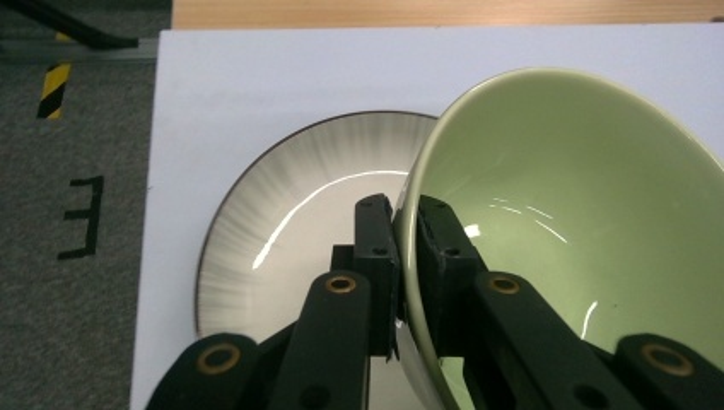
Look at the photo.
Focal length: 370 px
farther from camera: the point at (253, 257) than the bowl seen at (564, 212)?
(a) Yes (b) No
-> (a)
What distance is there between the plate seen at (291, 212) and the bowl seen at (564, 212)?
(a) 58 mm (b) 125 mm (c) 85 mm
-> (b)
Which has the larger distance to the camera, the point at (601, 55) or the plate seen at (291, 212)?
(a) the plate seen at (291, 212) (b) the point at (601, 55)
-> (b)
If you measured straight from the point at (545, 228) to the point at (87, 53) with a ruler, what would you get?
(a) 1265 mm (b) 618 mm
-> (a)
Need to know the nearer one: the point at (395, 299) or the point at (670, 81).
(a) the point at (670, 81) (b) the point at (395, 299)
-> (b)
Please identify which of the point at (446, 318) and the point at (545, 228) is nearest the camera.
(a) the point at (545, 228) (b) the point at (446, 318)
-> (b)
